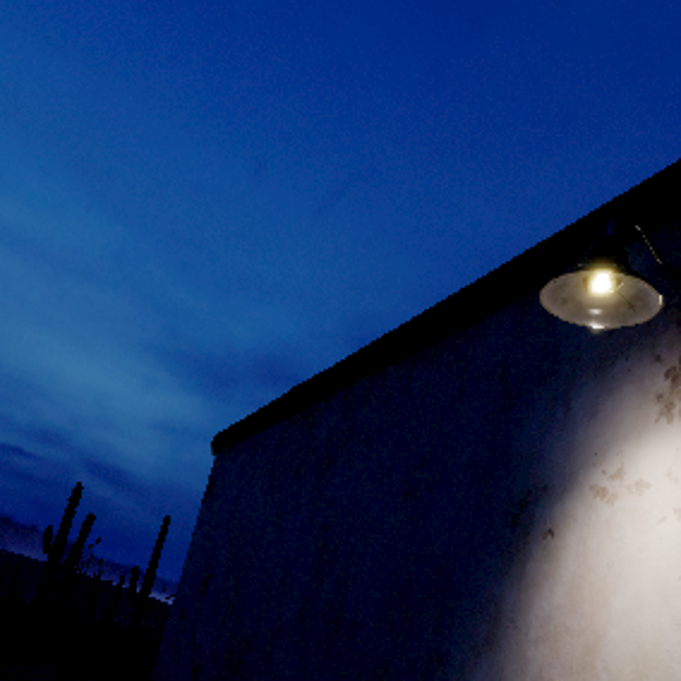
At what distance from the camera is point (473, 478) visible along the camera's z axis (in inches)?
174

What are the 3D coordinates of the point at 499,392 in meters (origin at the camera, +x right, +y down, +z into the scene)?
(0.94, 0.32, 4.54)

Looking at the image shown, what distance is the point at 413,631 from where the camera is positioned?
4.35 metres

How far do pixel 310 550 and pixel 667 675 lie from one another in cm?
378

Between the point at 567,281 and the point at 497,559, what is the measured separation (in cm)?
154

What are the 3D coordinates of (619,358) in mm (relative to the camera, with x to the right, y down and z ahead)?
(1325, 103, 3704)

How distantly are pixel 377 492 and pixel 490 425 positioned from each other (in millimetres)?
1311

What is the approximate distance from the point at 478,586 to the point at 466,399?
1277 millimetres

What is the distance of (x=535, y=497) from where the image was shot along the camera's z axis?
3845 millimetres

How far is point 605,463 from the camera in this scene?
11.5 feet

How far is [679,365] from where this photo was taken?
11.0 ft

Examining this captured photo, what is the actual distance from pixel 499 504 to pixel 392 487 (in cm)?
132

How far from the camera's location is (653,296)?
3082 millimetres

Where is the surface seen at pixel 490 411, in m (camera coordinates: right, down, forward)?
(0.89, 0.43, 4.55)

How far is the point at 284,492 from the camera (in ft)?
24.0

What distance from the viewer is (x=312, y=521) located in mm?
6385

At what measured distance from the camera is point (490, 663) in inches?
143
